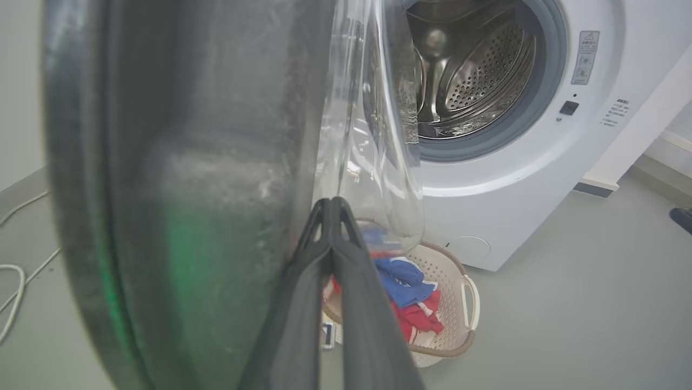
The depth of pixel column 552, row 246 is 86 cm.
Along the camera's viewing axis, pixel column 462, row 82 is 81 cm out.
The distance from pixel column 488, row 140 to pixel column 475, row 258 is 34 cm.
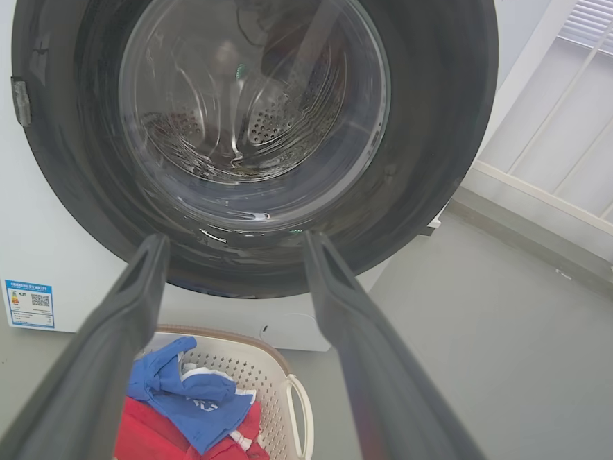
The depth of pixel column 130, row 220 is 39 cm.
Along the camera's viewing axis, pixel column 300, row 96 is 43 cm out.
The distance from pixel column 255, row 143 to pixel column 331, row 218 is 15 cm.
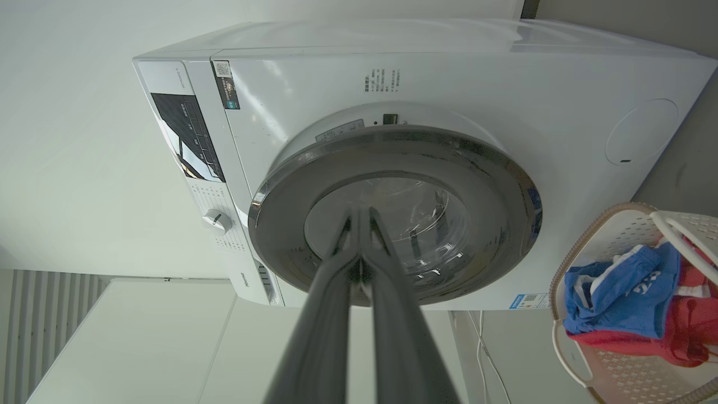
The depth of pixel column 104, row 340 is 162 cm.
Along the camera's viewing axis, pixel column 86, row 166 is 128 cm out.
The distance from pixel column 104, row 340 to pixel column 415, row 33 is 231 cm.
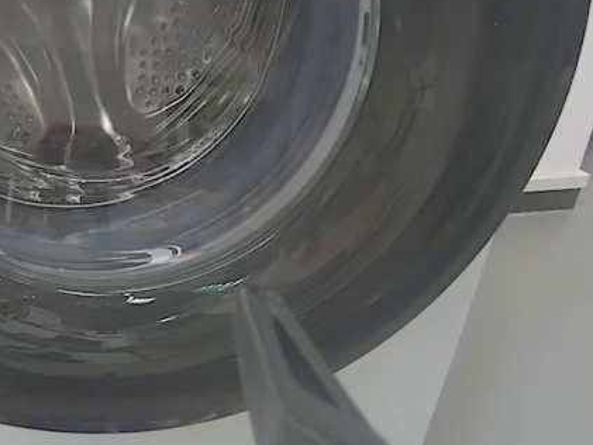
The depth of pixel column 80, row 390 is 43 cm.
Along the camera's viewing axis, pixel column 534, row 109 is 41 cm out.
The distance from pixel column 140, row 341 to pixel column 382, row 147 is 19 cm.
